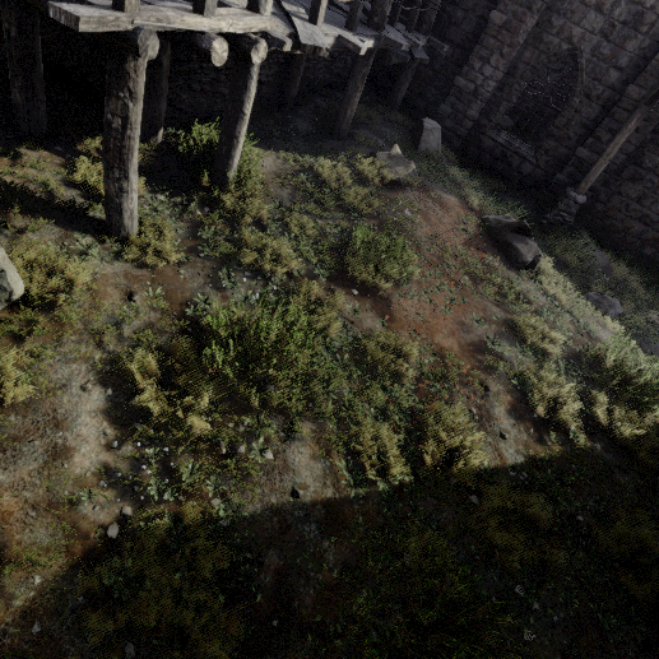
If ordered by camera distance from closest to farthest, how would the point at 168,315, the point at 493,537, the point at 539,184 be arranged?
the point at 493,537 → the point at 168,315 → the point at 539,184

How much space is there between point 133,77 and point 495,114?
1346cm

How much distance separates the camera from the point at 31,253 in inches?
192

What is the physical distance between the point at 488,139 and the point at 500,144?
442 millimetres

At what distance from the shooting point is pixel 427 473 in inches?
212

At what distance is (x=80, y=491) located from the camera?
3791mm

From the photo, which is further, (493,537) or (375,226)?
(375,226)

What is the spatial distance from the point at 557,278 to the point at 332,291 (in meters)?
6.08

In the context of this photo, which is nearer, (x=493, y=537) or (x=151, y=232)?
(x=493, y=537)

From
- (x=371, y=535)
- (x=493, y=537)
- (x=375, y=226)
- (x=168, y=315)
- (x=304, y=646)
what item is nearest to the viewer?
(x=304, y=646)

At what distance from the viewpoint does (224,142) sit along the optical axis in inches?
271

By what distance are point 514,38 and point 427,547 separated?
14.8 meters

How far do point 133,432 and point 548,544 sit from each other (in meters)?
5.04

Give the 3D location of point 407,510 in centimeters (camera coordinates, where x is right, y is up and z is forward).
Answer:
(90, -212, 509)

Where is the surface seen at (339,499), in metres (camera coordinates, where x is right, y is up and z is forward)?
(0.10, -1.91, 4.83)

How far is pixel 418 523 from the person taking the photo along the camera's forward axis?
489cm

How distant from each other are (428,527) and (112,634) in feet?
10.9

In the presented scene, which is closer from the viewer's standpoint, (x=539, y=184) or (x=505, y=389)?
(x=505, y=389)

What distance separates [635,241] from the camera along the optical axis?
14.6m

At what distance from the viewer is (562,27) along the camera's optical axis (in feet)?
40.3

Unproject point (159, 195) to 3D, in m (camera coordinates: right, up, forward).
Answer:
(-3.06, 2.42, 6.99)

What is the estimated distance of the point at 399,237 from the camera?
8609mm

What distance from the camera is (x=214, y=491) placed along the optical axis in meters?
4.40
